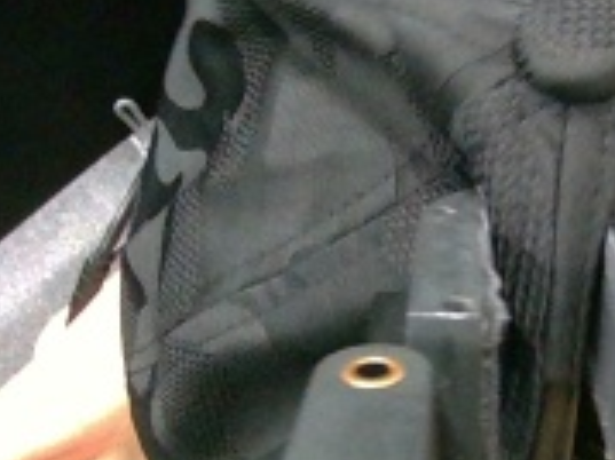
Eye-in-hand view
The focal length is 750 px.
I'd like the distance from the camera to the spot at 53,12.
1.35 m.
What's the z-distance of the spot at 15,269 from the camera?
1.59 m.
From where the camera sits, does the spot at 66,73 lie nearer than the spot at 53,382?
No.
